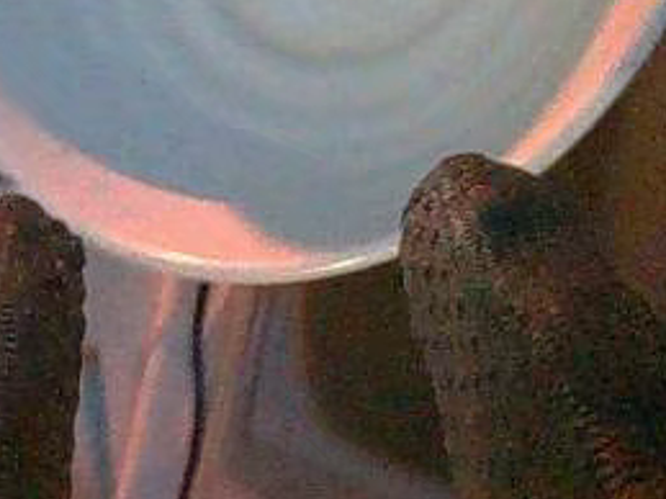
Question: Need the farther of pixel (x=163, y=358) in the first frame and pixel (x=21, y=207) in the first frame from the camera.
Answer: Pixel (x=163, y=358) in the first frame, I'd say.

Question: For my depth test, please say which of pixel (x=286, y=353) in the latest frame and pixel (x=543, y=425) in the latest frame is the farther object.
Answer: Pixel (x=286, y=353) in the latest frame is deeper.

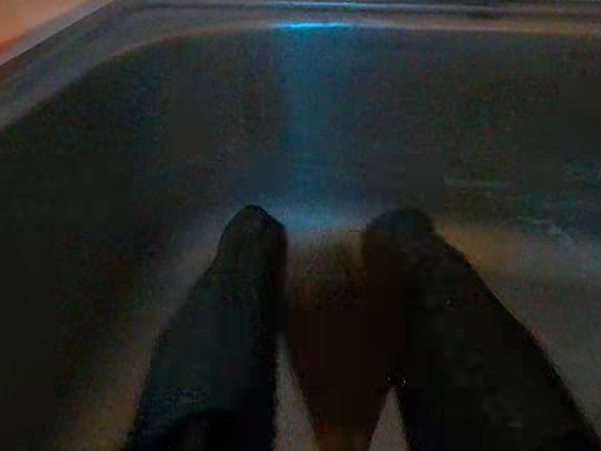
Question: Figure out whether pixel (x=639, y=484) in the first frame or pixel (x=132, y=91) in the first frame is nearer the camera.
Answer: pixel (x=639, y=484) in the first frame

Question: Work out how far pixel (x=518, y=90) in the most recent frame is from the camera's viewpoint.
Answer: The camera is 31.6 centimeters from pixel (x=518, y=90) in the most recent frame.

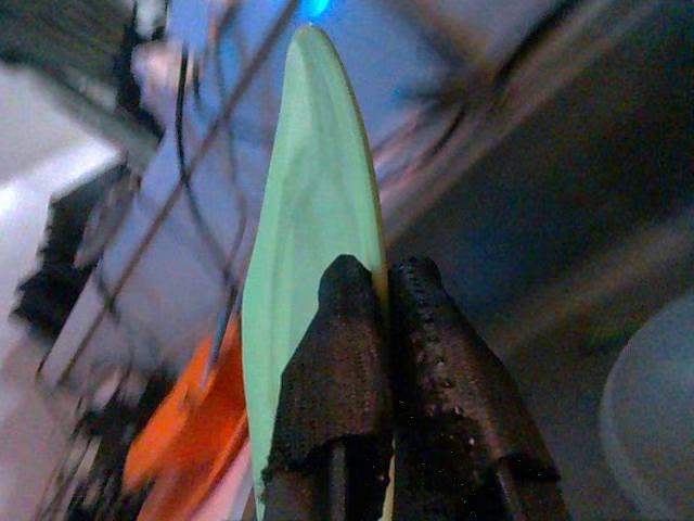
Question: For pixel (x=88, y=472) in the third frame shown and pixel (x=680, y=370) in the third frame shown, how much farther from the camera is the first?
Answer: Close to 39.1 centimeters.

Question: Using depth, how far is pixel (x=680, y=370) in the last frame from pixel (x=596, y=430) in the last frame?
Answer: Just about 8.3 centimeters.

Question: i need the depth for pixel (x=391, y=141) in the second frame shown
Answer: Close to 34.8 centimeters.

